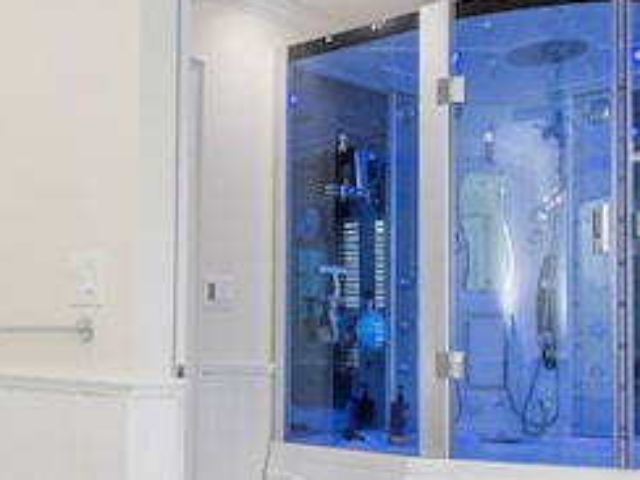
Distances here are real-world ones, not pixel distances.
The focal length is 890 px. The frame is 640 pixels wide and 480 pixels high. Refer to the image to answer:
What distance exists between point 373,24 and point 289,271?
103 cm

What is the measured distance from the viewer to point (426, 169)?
3584 mm

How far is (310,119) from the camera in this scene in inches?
155

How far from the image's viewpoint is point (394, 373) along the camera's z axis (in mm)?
3618

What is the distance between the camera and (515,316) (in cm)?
355

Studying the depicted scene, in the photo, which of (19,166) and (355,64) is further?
(355,64)

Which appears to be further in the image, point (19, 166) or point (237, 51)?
point (237, 51)

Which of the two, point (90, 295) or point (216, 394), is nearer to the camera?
point (90, 295)

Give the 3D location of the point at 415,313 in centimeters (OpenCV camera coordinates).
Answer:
(34, 29, 356)

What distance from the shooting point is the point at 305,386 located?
3.81 m

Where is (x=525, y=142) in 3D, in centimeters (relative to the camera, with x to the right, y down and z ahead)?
(73, -34, 363)

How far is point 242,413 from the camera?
12.0ft

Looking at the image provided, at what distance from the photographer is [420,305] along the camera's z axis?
3527 millimetres

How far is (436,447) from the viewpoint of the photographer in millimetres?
3383

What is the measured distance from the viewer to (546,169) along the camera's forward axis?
3619mm

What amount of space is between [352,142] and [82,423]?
2.09m

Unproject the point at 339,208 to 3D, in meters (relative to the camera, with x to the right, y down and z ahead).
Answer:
(0.06, -0.12, 3.87)

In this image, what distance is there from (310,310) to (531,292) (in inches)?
33.8

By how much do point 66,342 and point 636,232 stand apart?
2.18 metres

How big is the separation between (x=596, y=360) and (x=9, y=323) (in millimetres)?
2153

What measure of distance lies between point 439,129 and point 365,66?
1.54ft
